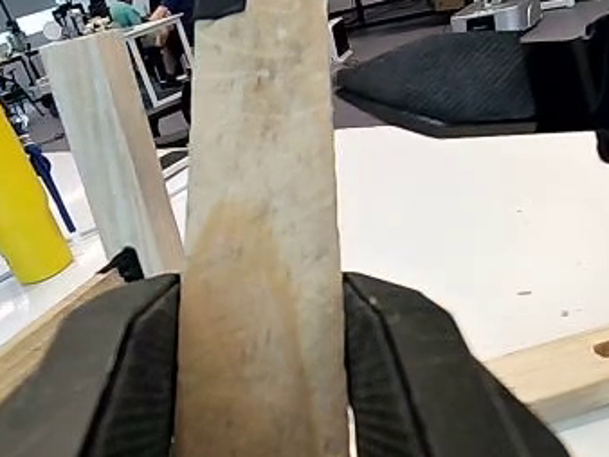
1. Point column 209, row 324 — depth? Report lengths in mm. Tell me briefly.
84 millimeters from the camera.
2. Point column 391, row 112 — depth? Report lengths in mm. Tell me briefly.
157 millimeters from the camera.
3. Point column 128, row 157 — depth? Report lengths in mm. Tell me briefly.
228 millimeters from the camera.
